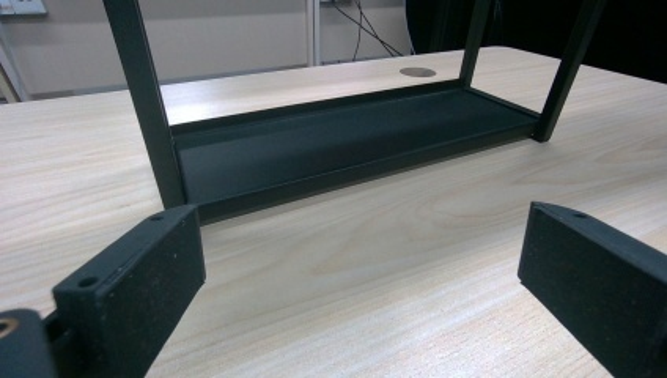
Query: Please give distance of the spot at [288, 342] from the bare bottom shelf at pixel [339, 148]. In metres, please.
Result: Straight line: 0.124m.
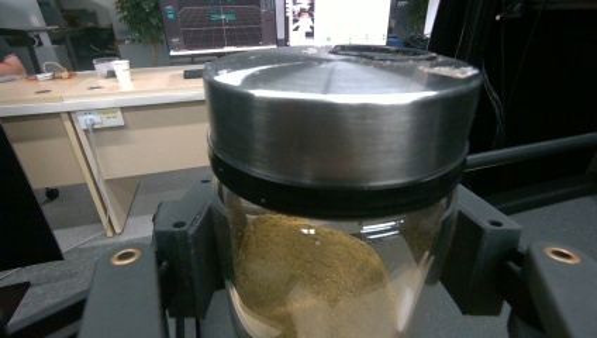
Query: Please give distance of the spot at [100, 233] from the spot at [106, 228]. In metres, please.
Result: Straight line: 0.075m.
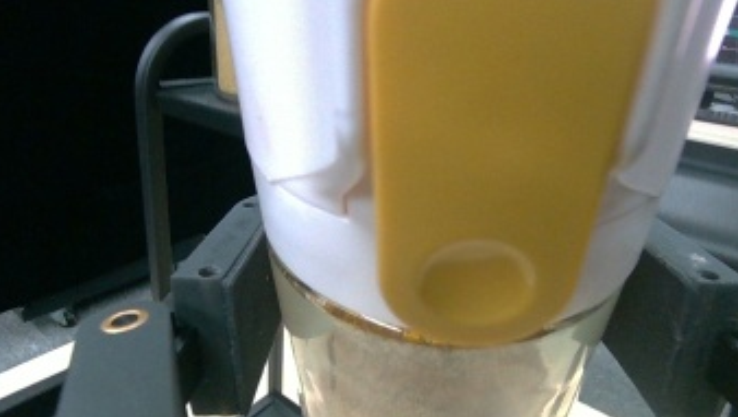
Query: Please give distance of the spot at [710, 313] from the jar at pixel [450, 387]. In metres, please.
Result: Straight line: 0.041m.
